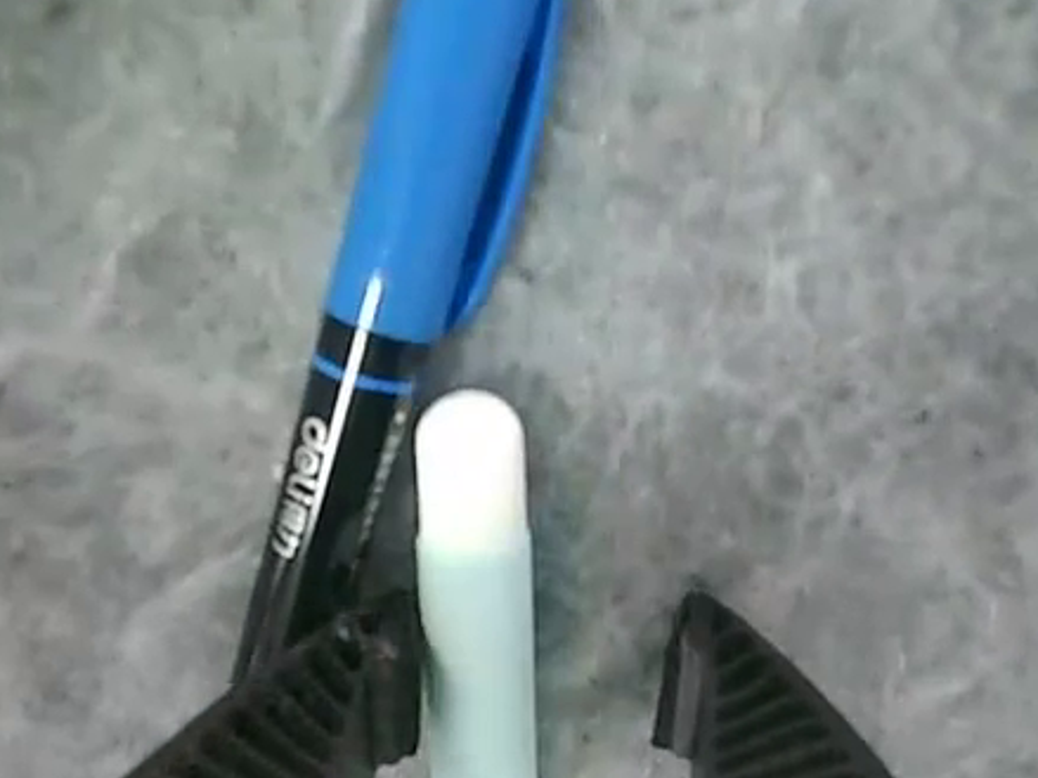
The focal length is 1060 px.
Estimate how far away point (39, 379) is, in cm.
11.2
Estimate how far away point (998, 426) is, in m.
0.11
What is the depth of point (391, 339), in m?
0.10
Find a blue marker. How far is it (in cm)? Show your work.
Location: (448, 161)
Opposite edges: (335, 272), (477, 308)
Apparent size = √((477 − 335)² + (308 − 272)²) = 146 px
Actual size ≈ 1.4 cm
Distance = focal length × actual size ÷ apparent size = 1060 × 1.4 ÷ 146 = 10.2 cm
